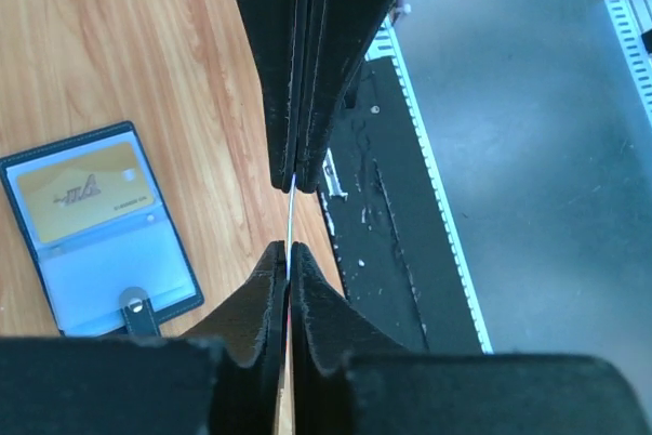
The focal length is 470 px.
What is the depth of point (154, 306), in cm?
34.9
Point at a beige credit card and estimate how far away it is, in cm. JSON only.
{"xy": [87, 188], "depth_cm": 35.3}
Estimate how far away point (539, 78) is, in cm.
53.8
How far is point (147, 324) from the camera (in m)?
0.338
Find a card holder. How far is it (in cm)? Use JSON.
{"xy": [93, 220], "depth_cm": 34.8}
